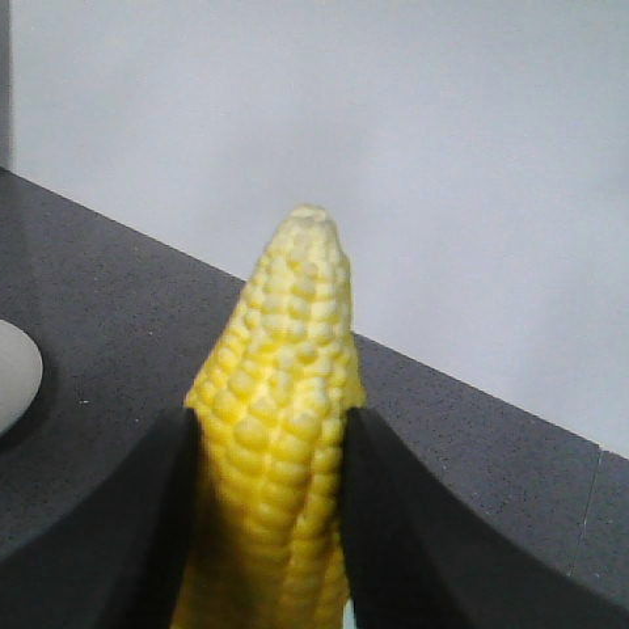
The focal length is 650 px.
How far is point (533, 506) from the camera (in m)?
0.587
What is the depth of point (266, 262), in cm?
11.2
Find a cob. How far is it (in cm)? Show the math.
Position in the image: (270, 396)
Edges: (197, 414), (344, 423)
Size in pixels = √((344 − 197)² + (423 − 414)²) = 147 px
Real size ≈ 2.5 cm
Distance = focal length × real size / size in pixels = 650 × 2.5 / 147 = 11.1 cm
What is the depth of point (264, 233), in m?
0.800
